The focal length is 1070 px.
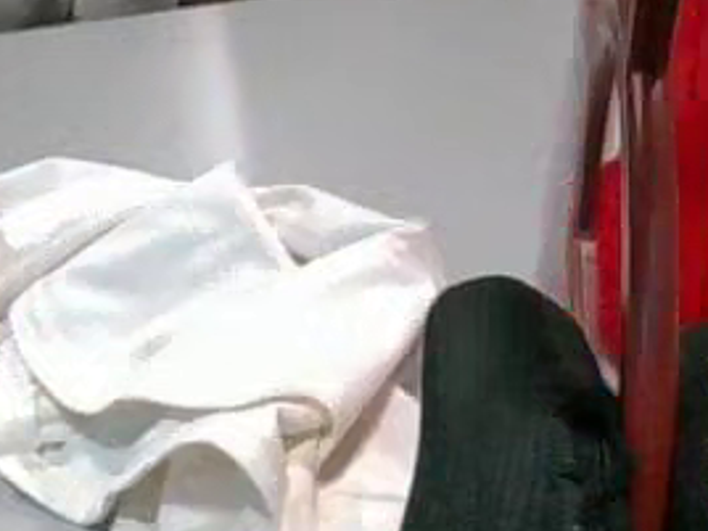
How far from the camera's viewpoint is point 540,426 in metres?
0.067

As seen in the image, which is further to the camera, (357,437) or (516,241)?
(516,241)

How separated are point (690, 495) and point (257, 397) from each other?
231 millimetres

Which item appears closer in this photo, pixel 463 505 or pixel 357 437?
pixel 463 505

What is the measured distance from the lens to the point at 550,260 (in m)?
0.416

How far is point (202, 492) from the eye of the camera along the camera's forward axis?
0.951 ft

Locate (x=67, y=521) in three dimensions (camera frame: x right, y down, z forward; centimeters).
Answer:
(-7.9, 7.2, 31.9)

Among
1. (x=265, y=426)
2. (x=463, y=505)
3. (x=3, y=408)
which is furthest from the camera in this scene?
(x=3, y=408)

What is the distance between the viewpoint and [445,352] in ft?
0.267

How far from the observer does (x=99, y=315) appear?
1.201 feet

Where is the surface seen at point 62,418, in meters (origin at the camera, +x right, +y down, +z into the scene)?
(-0.086, 0.046, 0.342)

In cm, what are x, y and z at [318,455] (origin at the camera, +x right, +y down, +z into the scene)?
(-0.8, 4.8, 27.9)

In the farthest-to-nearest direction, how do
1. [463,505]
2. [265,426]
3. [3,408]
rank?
[3,408] > [265,426] > [463,505]

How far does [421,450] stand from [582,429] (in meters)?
0.012

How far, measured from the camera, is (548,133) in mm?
524

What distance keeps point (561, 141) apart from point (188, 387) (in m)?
0.265

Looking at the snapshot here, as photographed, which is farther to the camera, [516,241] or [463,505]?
[516,241]

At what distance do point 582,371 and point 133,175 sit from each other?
1.259ft

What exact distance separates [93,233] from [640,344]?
340 millimetres

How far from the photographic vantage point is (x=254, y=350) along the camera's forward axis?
317 millimetres

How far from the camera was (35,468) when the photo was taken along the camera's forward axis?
0.337 meters

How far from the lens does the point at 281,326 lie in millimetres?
325

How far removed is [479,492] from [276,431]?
201 mm
